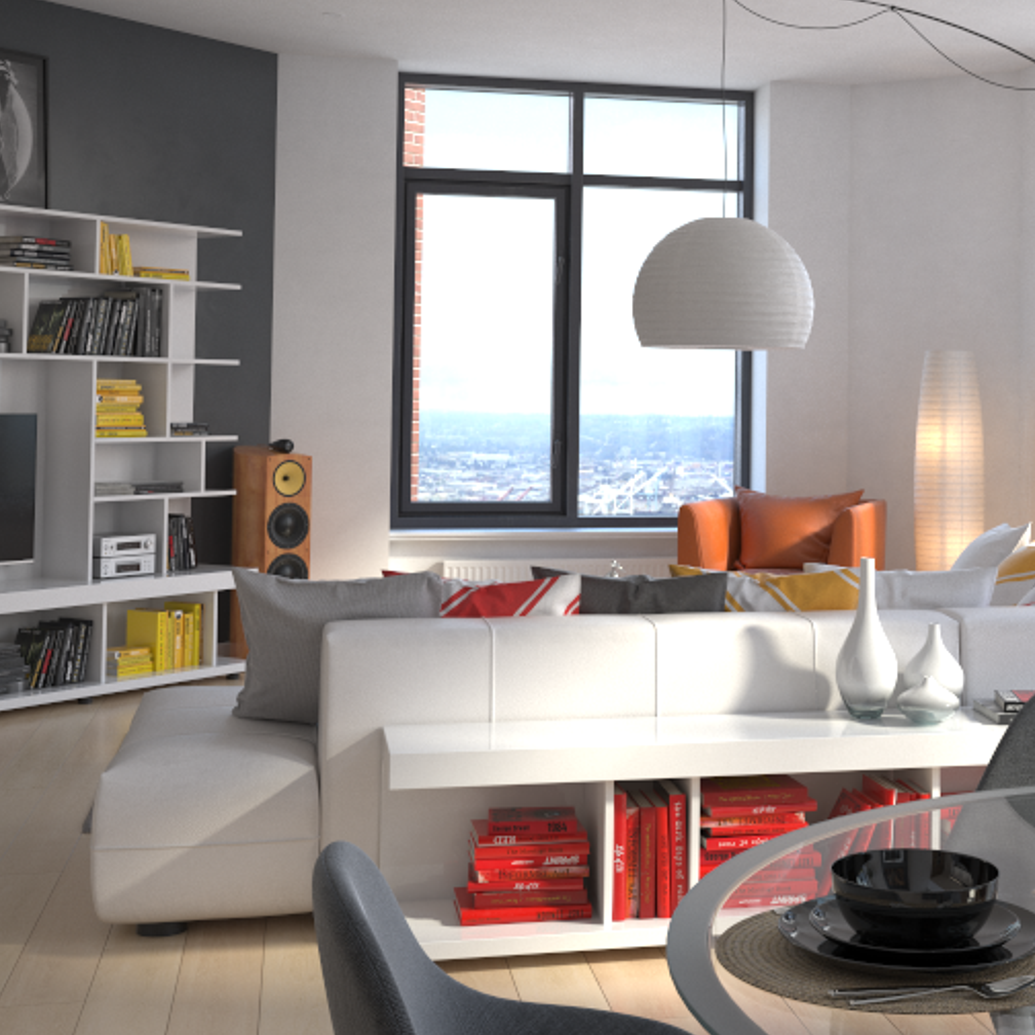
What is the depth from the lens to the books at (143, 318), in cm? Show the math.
Edge pixels: (139, 285), (139, 355)
True size across the line of sight ≈ 31.5 cm
Size in the image = 355 - 285 = 70 px
Focal length ≈ 1820 px
Depth = focal length * true size / size in the image = 1820 * 31.5 / 70 = 819.0 cm
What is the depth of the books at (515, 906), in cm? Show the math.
Edge pixels: (454, 905), (591, 905)
True size across the line of sight ≈ 32.4 cm
Size in the image = 591 - 454 = 137 px
Depth = focal length * true size / size in the image = 1820 * 32.4 / 137 = 430.4 cm
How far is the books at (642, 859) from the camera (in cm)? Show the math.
Edge pixels: (640, 785), (649, 918)
True size across the line of sight ≈ 32.1 cm
Size in the image = sqrt((649 - 640)^2 + (918 - 785)^2) = 133 px
Depth = focal length * true size / size in the image = 1820 * 32.1 / 133 = 439.3 cm
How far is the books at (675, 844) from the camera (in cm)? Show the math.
Edge pixels: (658, 782), (677, 906)
True size across the line of sight ≈ 30.0 cm
Size in the image = sqrt((677 - 658)^2 + (906 - 782)^2) = 125 px
Depth = focal length * true size / size in the image = 1820 * 30.0 / 125 = 436.8 cm
